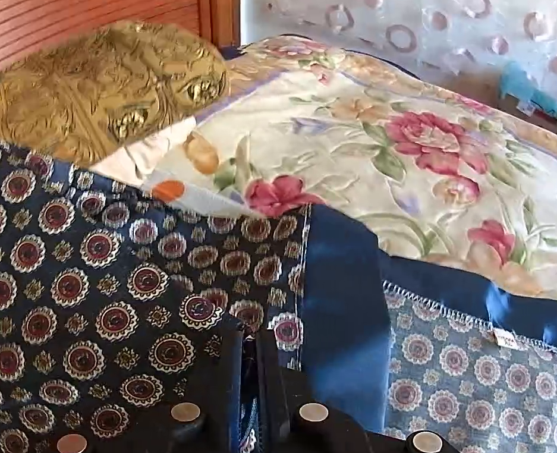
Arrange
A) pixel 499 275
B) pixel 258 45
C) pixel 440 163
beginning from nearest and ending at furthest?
pixel 499 275 → pixel 440 163 → pixel 258 45

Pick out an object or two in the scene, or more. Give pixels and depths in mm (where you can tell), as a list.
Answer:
- floral bedspread (428, 152): 675 mm
- blue trim band (339, 283)

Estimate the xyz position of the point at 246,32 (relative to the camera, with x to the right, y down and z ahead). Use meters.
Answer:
(-0.149, -1.051, 1.823)

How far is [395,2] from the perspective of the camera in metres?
1.382

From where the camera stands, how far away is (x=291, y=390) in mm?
85

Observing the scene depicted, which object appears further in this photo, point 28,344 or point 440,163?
point 440,163

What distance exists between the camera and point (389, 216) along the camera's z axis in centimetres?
53.7

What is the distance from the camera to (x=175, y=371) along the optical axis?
0.120 metres

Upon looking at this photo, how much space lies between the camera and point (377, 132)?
71.1cm

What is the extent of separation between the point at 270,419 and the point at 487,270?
1.628 feet

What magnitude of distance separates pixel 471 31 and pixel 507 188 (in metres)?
1.100

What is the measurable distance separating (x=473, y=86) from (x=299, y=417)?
5.723ft

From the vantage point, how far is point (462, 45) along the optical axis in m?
1.353

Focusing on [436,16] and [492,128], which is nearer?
[492,128]

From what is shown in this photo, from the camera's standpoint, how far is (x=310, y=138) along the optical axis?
0.673m

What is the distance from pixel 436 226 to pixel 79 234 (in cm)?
50.3

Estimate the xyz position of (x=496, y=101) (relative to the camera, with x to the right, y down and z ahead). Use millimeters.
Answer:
(979, -571, 1405)

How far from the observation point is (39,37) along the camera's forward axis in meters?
0.583
